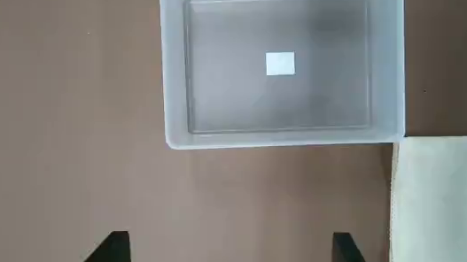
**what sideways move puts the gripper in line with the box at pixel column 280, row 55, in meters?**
0.048 to the right

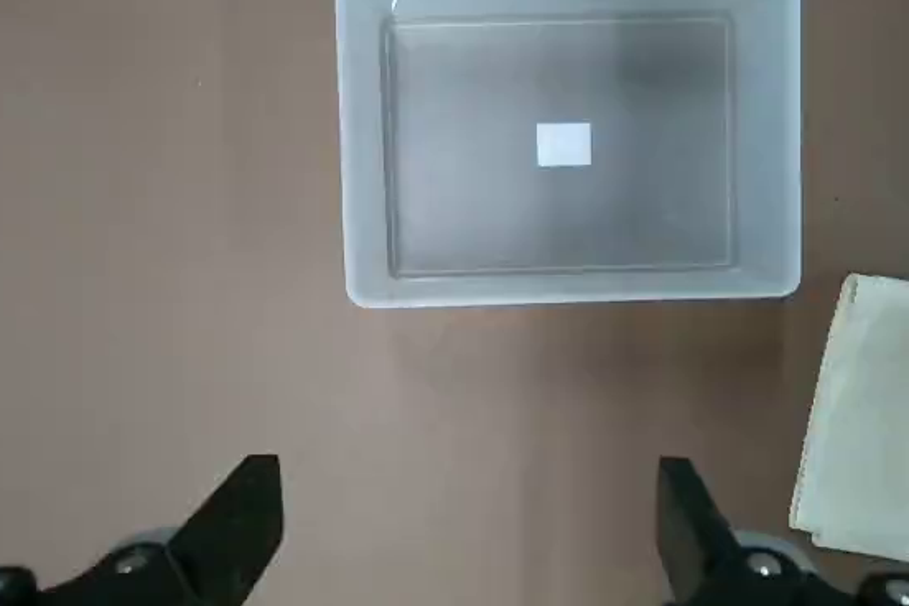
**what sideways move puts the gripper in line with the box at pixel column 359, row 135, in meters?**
0.106 to the left

